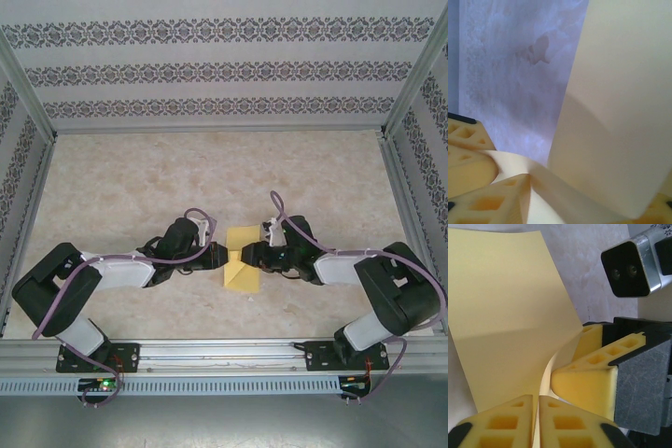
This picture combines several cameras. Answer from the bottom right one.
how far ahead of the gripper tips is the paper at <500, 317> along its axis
8 cm
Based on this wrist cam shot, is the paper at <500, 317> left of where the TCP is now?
yes
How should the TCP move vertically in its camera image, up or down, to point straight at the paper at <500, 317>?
up
